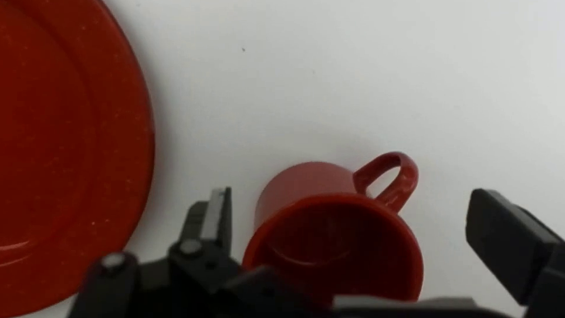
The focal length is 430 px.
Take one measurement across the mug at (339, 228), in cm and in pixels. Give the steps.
Actual size ≈ 7.5 cm
Edge pixels: (254, 232), (407, 226)
Apparent size = √((407 - 254)² + (232 - 226)²) = 153 px
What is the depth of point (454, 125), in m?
0.283
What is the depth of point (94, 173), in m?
0.280
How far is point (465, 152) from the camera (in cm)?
28.8
